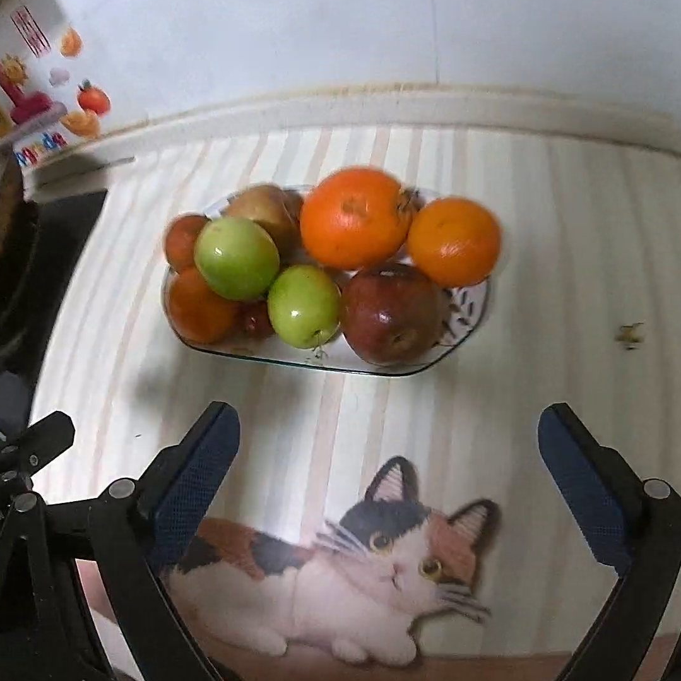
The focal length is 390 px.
teleop here, will the dark red apple fit between the pads at 4cm open?
1) No 2) Yes
Answer: 1
Along the viewing direction, how far away is the printed cat?
1) 128cm 2) 71cm 3) 40cm 4) 22cm
Answer: 4
In this image, which is closer: the dark red apple or the striped cloth?
1) the dark red apple 2) the striped cloth
Answer: 1
